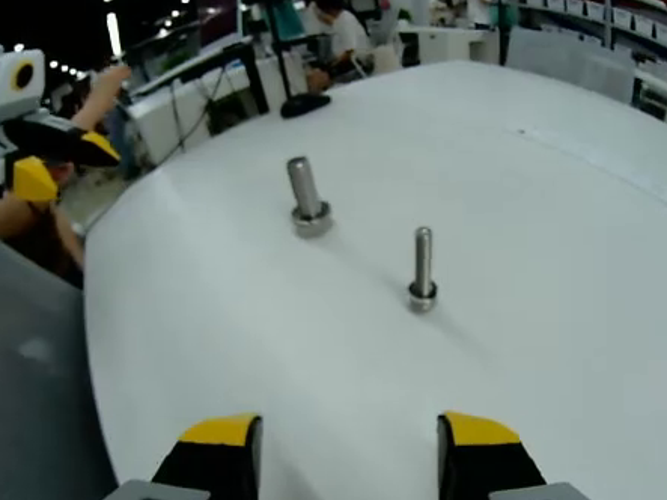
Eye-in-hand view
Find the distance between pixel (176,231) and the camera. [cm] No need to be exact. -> 33 cm
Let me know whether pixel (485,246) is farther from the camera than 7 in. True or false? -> true
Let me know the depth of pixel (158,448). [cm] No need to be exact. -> 15 cm
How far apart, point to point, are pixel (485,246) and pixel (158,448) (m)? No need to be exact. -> 0.27 m
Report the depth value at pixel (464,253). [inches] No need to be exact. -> 9 in
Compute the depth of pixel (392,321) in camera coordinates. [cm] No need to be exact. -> 19 cm
